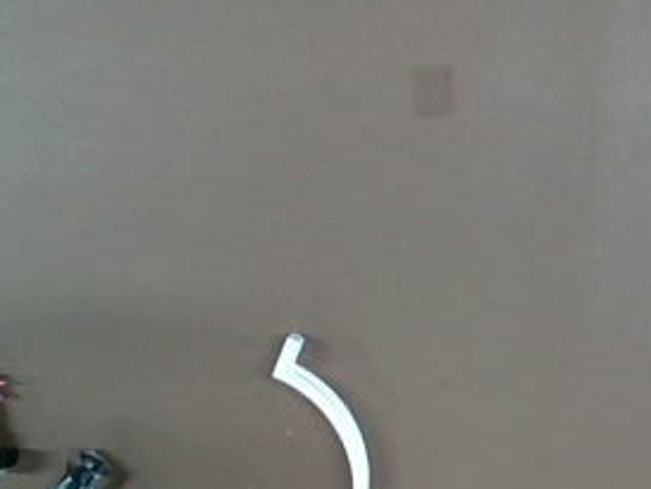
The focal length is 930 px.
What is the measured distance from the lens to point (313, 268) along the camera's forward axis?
56.0 centimetres

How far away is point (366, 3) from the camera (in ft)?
1.792

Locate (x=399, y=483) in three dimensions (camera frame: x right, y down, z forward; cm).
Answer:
(4.6, 14.7, 56.2)

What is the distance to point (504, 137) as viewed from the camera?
0.540 m

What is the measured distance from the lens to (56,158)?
577mm

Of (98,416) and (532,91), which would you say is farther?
(98,416)

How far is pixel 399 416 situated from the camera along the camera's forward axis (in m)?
0.559

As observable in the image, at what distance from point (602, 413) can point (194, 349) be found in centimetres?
25.2

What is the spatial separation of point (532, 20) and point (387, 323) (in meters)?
0.196

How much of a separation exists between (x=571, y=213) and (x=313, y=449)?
21.2 cm

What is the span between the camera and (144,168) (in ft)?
1.870

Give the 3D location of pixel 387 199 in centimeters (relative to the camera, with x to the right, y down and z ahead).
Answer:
(3.7, -2.6, 55.2)

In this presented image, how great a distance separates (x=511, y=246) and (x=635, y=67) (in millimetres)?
126

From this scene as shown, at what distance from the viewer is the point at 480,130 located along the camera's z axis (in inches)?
21.33

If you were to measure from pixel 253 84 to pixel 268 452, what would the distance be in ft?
0.725

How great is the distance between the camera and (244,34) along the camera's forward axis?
1.826 ft

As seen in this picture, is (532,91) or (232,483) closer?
(532,91)

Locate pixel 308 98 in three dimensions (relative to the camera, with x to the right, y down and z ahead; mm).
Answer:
(-8, -84, 554)

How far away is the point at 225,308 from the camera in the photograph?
56.9 cm

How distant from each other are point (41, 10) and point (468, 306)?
302 mm
